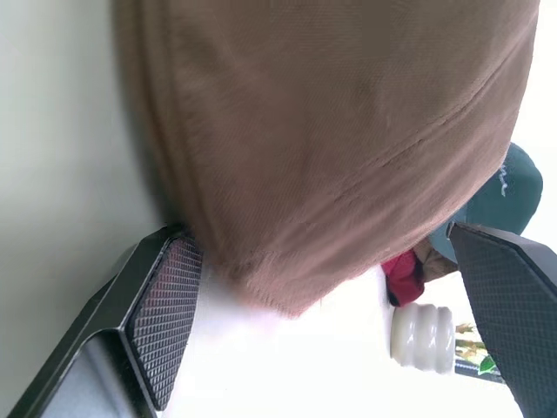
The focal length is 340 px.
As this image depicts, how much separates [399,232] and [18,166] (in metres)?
0.10

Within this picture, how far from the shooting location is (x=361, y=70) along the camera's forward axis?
0.273 ft

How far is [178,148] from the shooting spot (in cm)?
7.5

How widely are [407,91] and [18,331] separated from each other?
0.10 meters

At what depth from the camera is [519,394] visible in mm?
69

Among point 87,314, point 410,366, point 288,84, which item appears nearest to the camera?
point 87,314

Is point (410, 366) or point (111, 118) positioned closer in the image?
point (111, 118)

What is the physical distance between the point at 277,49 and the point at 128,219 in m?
0.06

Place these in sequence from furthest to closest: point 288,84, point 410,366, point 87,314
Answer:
point 410,366
point 288,84
point 87,314

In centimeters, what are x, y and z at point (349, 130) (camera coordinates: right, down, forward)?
(1.8, -1.9, 8.2)

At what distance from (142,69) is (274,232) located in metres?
0.05

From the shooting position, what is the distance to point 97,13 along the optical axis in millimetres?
80

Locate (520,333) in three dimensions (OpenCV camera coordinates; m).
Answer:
(0.050, 0.026, 0.070)

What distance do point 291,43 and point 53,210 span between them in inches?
2.54

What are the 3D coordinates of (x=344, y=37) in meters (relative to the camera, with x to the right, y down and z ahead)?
(0.016, -0.041, 0.082)

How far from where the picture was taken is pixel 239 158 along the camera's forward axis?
76 mm

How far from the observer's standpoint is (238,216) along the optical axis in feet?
0.26

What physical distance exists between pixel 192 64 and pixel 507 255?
0.08 m

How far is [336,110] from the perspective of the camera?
82 millimetres

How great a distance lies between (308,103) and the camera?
0.08 metres

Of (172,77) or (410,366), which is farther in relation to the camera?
(410,366)

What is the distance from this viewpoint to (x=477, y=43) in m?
0.09

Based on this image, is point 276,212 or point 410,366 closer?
point 276,212
